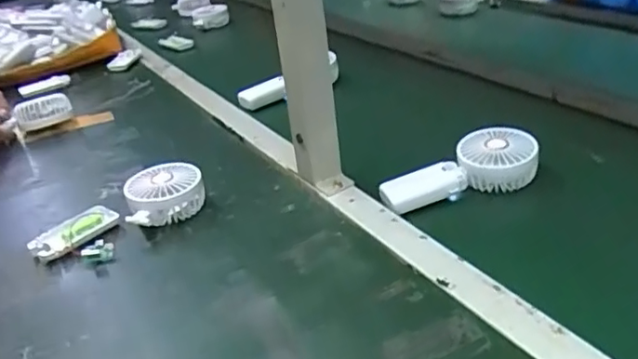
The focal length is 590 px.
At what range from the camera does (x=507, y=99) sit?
0.84m

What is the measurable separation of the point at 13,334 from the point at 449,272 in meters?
0.40

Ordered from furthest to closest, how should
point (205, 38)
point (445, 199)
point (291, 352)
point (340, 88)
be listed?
1. point (205, 38)
2. point (340, 88)
3. point (445, 199)
4. point (291, 352)

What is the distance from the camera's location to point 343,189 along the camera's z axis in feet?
2.22

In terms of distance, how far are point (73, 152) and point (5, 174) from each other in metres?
0.10

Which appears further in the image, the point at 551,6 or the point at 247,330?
the point at 551,6

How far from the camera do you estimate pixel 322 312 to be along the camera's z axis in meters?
0.51

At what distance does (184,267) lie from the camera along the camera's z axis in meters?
0.60

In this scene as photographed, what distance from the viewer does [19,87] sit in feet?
3.42

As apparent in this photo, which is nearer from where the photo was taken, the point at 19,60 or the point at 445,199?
the point at 445,199

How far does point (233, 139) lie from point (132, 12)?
3.214 feet

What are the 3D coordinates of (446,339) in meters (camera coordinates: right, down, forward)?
(0.102, 0.128, 0.467)

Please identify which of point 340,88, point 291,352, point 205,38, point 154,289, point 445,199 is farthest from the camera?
point 205,38

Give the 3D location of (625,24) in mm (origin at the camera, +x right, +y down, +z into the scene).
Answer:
(598, -302, 1143)

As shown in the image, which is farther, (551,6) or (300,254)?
(551,6)

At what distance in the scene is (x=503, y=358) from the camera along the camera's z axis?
44.2 centimetres

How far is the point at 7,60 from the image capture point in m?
1.11

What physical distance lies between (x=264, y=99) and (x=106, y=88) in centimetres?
33.6

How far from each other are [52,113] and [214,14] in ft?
1.83

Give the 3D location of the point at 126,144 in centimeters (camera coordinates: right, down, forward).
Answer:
(-28.0, -5.1, 84.8)

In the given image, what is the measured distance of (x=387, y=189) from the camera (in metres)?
0.67

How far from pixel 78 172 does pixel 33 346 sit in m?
0.36

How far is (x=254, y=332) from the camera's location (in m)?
0.50
